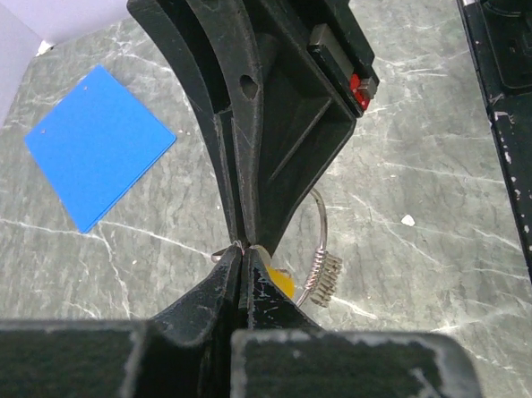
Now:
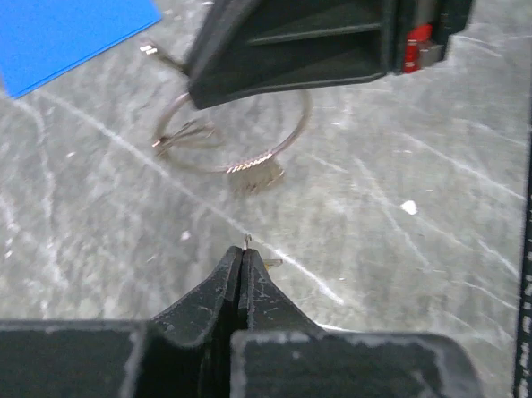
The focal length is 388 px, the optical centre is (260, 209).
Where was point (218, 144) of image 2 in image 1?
hidden
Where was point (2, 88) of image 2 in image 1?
[75, 229]
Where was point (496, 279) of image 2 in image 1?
[502, 257]
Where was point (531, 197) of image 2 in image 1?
[510, 179]
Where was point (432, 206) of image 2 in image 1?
[426, 213]
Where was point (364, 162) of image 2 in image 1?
[360, 196]
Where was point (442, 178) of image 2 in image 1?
[429, 188]
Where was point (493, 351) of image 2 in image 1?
[520, 321]
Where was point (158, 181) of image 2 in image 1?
[203, 262]
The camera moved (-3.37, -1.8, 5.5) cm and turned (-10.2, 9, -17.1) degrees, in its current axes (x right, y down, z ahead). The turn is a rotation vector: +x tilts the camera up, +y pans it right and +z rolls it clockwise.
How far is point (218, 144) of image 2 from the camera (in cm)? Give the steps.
Same point in image 1: hidden, so can't triangulate
Depth ≈ 30.6 cm
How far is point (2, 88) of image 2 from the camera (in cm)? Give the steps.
Same point in image 1: (75, 229)
Lens distortion: small
Corrected for the turn = (75, 229) rotated by (10.2, -9, 17.1) degrees = (3, 87)
Parallax in x = 3 - 2 = 1 px, too small to triangulate
Depth ≈ 36.3 cm
